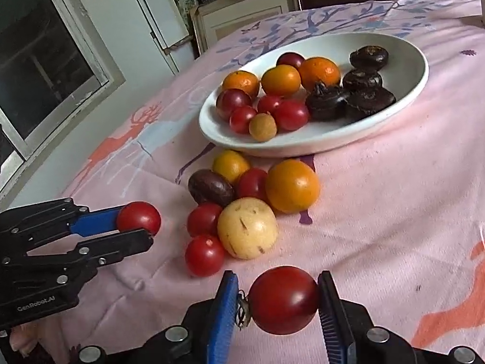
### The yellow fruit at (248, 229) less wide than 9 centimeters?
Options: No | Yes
Yes

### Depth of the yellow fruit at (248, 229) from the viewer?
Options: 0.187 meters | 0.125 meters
0.187 meters

